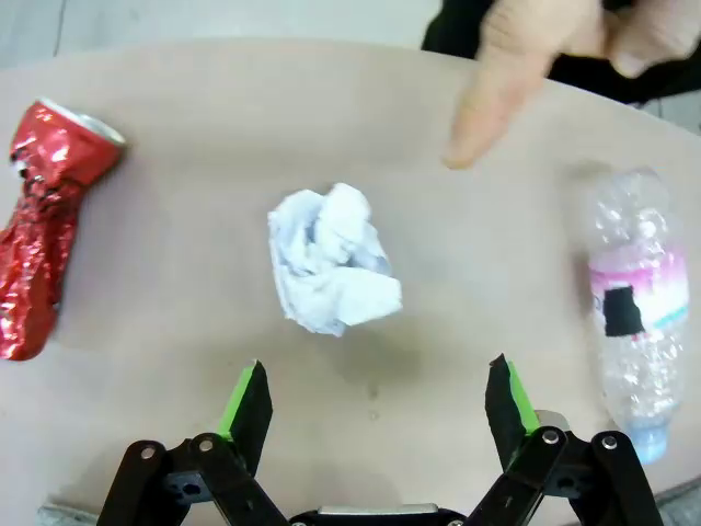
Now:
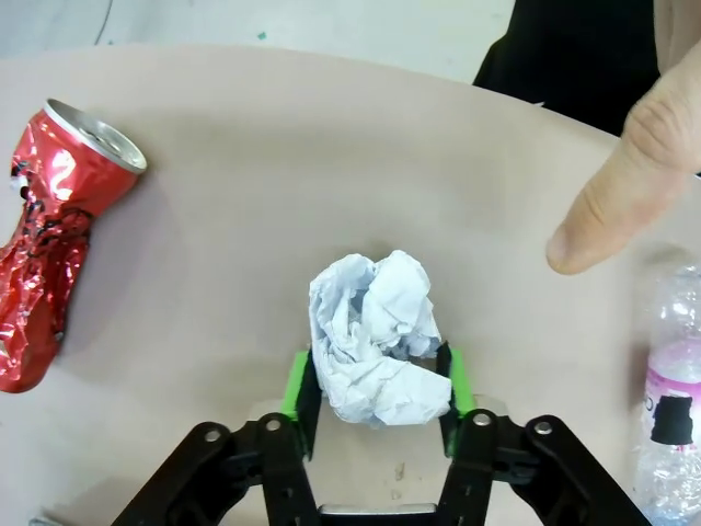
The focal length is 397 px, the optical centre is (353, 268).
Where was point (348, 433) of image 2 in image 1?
[319, 356]
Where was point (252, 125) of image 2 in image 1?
[211, 100]
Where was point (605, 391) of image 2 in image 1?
[553, 298]
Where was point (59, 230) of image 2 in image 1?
[57, 197]
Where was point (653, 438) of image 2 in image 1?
[608, 334]
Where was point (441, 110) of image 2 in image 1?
[366, 69]
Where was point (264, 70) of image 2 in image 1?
[217, 56]
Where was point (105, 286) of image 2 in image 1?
[95, 255]
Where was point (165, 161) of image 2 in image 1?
[141, 141]
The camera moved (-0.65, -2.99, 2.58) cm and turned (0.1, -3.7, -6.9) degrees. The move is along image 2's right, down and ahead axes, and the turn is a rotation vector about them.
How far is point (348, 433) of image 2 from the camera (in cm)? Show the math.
Same point in image 1: (319, 356)
Lens distortion: too large to triangulate
Estimated depth ≈ 16.3 cm
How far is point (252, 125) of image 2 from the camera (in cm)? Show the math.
Same point in image 1: (211, 100)
Lens distortion: too large to triangulate
Estimated depth ≈ 15.0 cm
